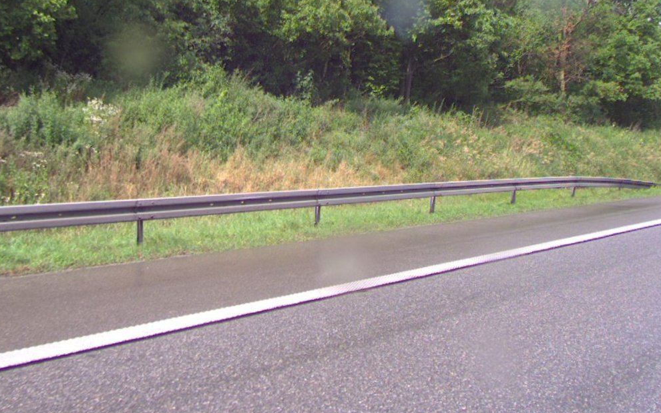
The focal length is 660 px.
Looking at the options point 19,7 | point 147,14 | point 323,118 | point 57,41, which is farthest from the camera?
point 323,118

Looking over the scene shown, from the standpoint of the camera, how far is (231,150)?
16.5 m

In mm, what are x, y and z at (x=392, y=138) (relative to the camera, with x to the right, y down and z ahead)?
(1884, -2093, 21539)

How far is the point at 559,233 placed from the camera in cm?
1260

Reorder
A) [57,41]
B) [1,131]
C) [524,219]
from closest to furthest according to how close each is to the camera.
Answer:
[1,131], [524,219], [57,41]

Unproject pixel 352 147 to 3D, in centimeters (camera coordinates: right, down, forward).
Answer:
(61, -166, 1968)

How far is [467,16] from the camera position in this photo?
87.9 feet

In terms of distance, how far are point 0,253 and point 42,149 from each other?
4387mm

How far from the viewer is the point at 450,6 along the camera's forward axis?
25.2 meters

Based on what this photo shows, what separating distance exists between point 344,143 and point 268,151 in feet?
10.9

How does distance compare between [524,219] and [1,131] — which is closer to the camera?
[1,131]

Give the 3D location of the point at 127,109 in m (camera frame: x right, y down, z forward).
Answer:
(-4.71, -2.18, 14.88)

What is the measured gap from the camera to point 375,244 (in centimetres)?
1068

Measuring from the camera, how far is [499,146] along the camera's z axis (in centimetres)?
2682

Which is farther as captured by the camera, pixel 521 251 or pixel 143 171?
pixel 143 171

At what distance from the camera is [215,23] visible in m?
18.5

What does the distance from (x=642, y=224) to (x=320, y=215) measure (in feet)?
21.0

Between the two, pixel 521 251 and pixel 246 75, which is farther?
pixel 246 75

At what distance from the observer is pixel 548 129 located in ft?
102

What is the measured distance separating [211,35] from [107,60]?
3554 millimetres

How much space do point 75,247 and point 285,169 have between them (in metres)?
8.56

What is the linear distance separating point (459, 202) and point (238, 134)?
629 cm

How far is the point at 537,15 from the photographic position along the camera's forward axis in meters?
41.2
